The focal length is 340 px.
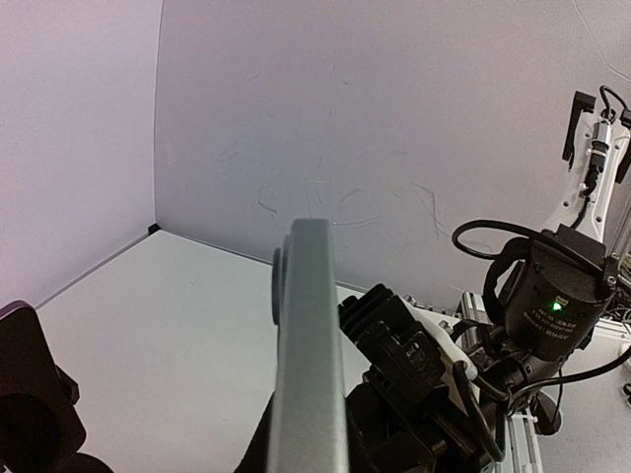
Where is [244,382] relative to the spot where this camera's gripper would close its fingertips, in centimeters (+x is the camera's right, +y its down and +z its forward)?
(-8.4, 15.4, 32.8)

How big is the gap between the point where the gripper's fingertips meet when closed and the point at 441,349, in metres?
0.062

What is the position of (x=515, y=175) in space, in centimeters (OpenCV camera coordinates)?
(38.2, -10.2, 52.9)

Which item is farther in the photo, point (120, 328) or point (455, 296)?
point (455, 296)

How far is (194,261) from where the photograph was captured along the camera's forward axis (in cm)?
66.9

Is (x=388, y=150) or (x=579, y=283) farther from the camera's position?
(x=388, y=150)

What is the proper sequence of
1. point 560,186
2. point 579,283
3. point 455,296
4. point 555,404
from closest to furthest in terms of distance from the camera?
point 579,283 < point 555,404 < point 560,186 < point 455,296

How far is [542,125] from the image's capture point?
0.478 metres

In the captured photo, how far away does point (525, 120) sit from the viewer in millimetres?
487

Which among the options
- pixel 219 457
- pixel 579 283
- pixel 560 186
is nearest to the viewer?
pixel 579 283

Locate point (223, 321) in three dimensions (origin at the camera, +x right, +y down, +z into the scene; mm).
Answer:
(-136, 148, 525)

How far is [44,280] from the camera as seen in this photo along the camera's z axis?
0.490 m

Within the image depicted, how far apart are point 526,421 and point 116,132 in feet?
2.927

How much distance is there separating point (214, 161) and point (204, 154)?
29 millimetres

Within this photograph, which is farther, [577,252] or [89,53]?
[89,53]

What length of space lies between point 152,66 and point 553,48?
800 millimetres

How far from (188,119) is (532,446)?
2.814 feet

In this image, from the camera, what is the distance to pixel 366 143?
59.2cm

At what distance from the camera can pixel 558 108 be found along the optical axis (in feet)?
1.495

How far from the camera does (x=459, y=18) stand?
45.2cm

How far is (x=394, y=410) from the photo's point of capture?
0.153 metres

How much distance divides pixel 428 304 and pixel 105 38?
0.840 meters

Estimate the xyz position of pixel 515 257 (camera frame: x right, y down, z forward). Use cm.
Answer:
(12.8, 1.6, 17.8)

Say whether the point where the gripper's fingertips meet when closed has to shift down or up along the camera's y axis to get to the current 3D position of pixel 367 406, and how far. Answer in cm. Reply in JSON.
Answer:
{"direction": "down", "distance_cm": 4.4}

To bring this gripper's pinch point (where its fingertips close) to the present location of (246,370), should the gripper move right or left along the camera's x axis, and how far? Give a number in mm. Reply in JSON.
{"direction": "left", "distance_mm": 84}

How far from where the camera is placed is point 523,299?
0.153 meters

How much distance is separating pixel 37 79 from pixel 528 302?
653 mm
